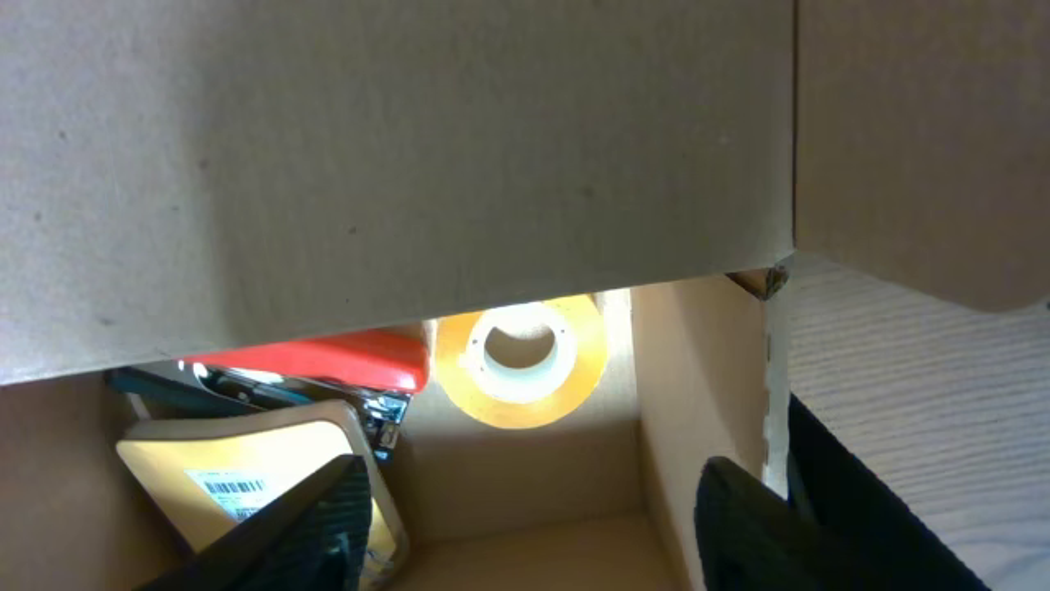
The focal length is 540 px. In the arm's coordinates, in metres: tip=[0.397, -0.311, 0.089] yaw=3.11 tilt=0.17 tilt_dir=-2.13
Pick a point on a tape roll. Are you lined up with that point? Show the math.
Tape roll: at (515, 399)
Going straight down, the gripper lands at: (503, 320)
Offset right in the image ~ 0.004 m
Offset up in the image ~ -0.026 m
Image right, in the arm's axes = (cos(yaw), sin(yaw)) = (cos(3.11), sin(3.11)) = (-1.000, 0.032)
Image up, in the arm's axes = (-sin(yaw), cos(yaw)) = (-0.032, -1.000)
Move = offset right * image right + offset up * image up = 0.004 * (-1.000, 0.032) + (-0.026) * (-0.032, -1.000) = (-0.003, 0.026) m
Goal = tip + move = (0.397, -0.311) + (-0.003, 0.026) = (0.394, -0.285) m
Distance to move = sqrt((-0.003)**2 + 0.026**2) = 0.026 m
Lined up (within 0.02 m)? 0.026 >= 0.02, so no
